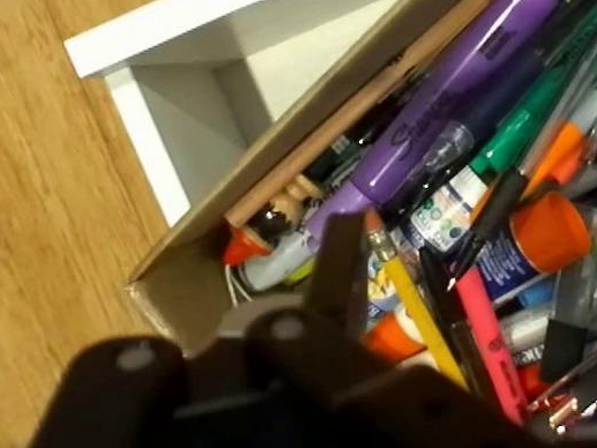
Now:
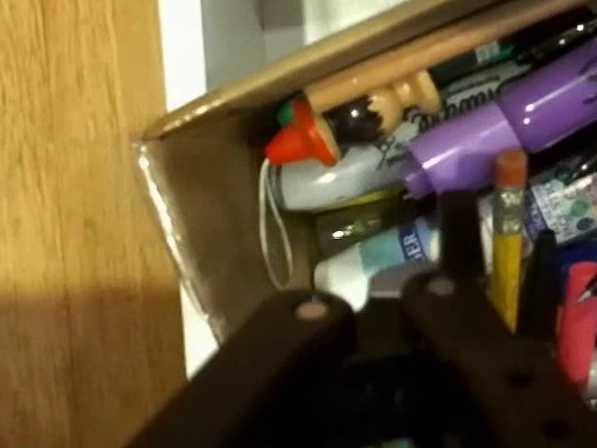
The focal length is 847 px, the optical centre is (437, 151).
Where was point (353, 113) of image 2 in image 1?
[268, 216]
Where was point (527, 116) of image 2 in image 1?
[371, 180]
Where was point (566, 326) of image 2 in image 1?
[468, 307]
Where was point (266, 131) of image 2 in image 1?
[220, 246]
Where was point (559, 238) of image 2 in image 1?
[441, 247]
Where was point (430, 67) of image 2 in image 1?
[303, 170]
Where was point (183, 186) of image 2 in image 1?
[166, 301]
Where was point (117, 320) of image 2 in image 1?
hidden
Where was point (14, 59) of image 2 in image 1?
[115, 229]
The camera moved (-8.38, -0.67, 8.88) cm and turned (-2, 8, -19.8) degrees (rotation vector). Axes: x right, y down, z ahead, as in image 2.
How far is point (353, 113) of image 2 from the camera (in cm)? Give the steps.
Same point in image 1: (268, 216)
Lens distortion: small
Without the rotation = (268, 216) rotated by (2, -8, 19.8) degrees = (136, 105)
Shift in x = 136 - 353 = -217 px
Pixels from centre = 136 - 437 = -301 px
Depth = (focal length * move right - pixels from centre * move ahead) / shift = (847 * (-8.38) - (-301) * 8.88) / (-217) = (-7097.86 - (-2672.88)) / (-217) = -4424.98 / (-217) = 20.4 cm
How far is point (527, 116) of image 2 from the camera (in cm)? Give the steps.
Same point in image 1: (371, 180)
Lens distortion: small
Without the rotation = (371, 180) rotated by (2, -8, 19.8) degrees = (251, 106)
Shift in x = 251 - 527 = -276 px
Pixels from centre = 251 - 437 = -186 px
Depth = (focal length * move right - pixels from centre * move ahead) / shift = (847 * (-8.38) - (-186) * 8.88) / (-276) = (-7097.86 - (-1651.68)) / (-276) = -5446.18 / (-276) = 19.7 cm
